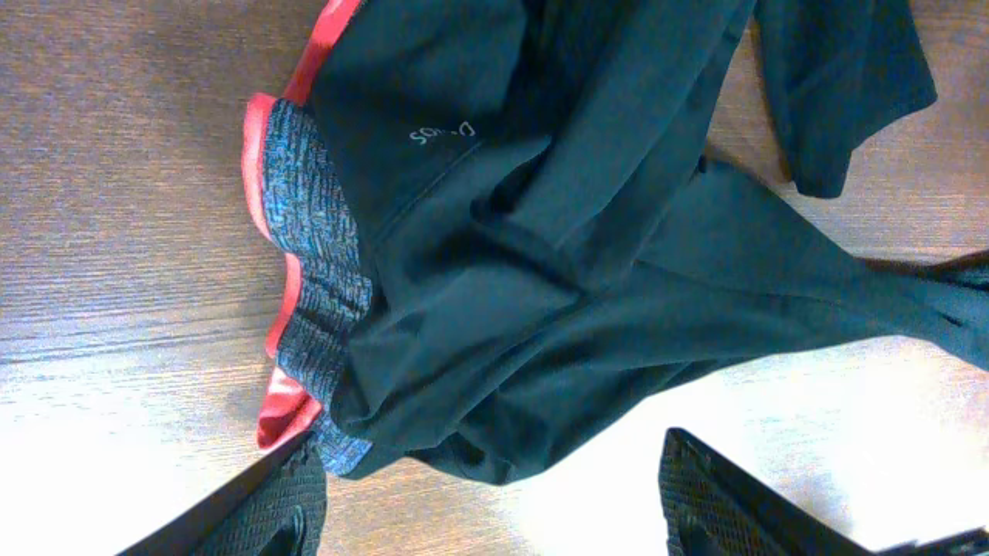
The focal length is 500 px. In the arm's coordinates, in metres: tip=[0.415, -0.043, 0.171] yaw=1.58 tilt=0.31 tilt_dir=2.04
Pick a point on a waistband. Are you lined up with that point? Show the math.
Waistband: at (309, 264)
Going straight down, the gripper lands at: (414, 277)
Gap right in the picture ≈ -0.042 m
Gap up in the picture ≈ -0.006 m, ignoring height (the point only appears above the landing spot because of the viewpoint)
Picture right, in the arm's axes = (cos(yaw), sin(yaw)) = (cos(1.58), sin(1.58)) = (-0.009, 1.000)
Picture up, in the arm's axes = (-sin(yaw), cos(yaw)) = (-1.000, -0.009)
Move = gap right × picture right + gap up × picture up = -0.042 × (-0.009, 1.000) + (-0.006) × (-1.000, -0.009) = (0.006, -0.042) m
Target = tip + move = (0.415, -0.043) + (0.006, -0.042) = (0.421, -0.085) m
Distance to move = √(0.006² + (-0.042)²) = 0.042 m
Lined up (within 0.02 m)? 0.042 ≥ 0.02, so no
